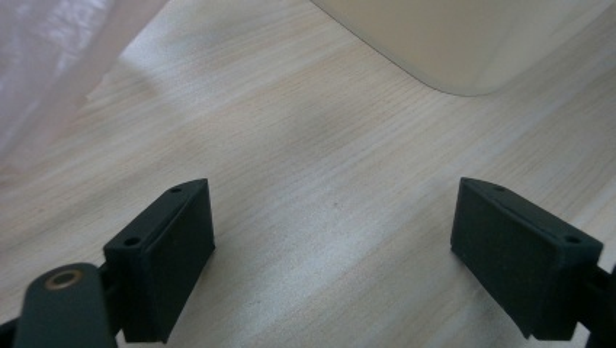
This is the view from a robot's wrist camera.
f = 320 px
How far apart are point (594, 129) and point (403, 22) in real space, point to point?
=> Roughly 91 mm in a straight line.
Depth estimate for point (403, 22), please.
=> Approximately 126 mm.
If I'm looking through this camera, how far away is point (191, 255)?
=> 77 mm, roughly.
What's the z-distance of point (594, 129) from the camera?
=> Approximately 129 mm.
What depth would a depth sensor at the camera report for point (270, 270)?
=> Roughly 100 mm.
What's the camera's distance to point (445, 23)?
=> 113 mm or so.
From the camera's point of view, which is nearer: point (201, 65) or point (318, 308)?
=> Should be point (318, 308).
Using depth, how far is point (270, 270) from point (201, 65)?
=> 99 mm
